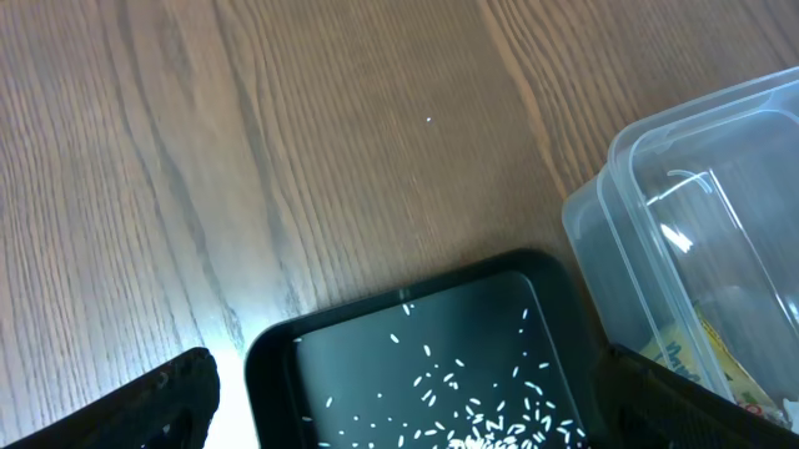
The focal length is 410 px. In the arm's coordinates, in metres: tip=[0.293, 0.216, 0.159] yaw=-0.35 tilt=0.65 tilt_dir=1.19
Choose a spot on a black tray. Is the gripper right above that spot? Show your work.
Black tray: at (328, 356)
Spot straight below the gripper: (394, 330)
Error right in the image ≈ -0.042 m
Error up in the image ≈ -0.016 m
Image right, in the arm's axes = (cos(yaw), sin(yaw)) = (cos(-0.35), sin(-0.35)) = (0.939, -0.343)
Image up, in the arm's axes = (-sin(yaw), cos(yaw)) = (0.343, 0.939)
Move = error right × image right + error up × image up = -0.042 × (0.939, -0.343) + (-0.016) × (0.343, 0.939) = (-0.045, -0.001) m
New position = tip + move = (0.293, 0.216) + (-0.045, -0.001) = (0.248, 0.215) m
Distance to move = √((-0.045)² + (-0.001)²) = 0.045 m
Lined up (within 0.02 m)? 0.045 ≥ 0.02, so no
